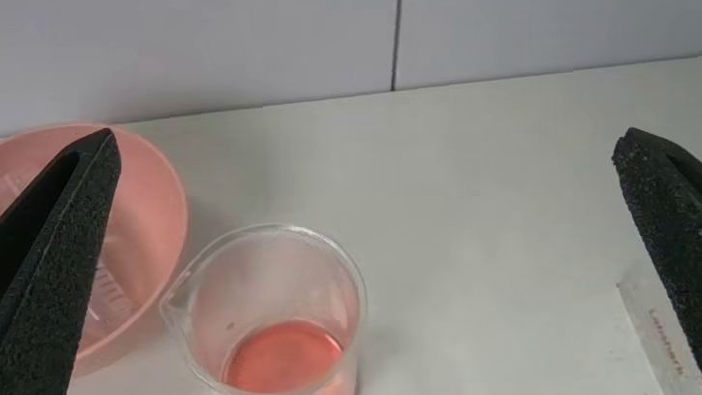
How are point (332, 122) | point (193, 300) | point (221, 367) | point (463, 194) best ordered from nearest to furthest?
point (193, 300) → point (221, 367) → point (463, 194) → point (332, 122)

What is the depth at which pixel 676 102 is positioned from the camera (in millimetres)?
469

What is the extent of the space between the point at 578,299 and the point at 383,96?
19.9cm

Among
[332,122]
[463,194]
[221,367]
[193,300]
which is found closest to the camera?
[193,300]

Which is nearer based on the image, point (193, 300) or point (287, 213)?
point (193, 300)

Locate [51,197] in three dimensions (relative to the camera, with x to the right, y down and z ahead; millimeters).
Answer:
(-47, 0, 96)

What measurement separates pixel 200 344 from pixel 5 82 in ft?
0.776

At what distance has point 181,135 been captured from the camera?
1.478ft

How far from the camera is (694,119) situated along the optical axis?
459 mm

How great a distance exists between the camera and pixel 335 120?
1.510 feet

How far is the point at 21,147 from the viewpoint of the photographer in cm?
35.6

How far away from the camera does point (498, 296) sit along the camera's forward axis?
0.386 m

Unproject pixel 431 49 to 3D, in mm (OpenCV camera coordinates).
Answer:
(58, -106, 449)

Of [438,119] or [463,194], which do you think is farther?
[438,119]

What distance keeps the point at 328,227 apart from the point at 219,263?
5.17 inches

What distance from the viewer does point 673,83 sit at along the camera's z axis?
479mm

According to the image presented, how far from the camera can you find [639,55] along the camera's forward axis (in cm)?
48.6

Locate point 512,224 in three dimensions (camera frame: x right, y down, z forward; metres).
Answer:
(0.104, 0.017, 0.413)

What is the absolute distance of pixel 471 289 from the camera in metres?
0.388

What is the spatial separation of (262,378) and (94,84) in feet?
0.756

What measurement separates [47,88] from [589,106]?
15.26 inches

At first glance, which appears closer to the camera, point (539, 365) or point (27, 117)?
point (539, 365)

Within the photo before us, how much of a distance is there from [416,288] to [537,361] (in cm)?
7.9
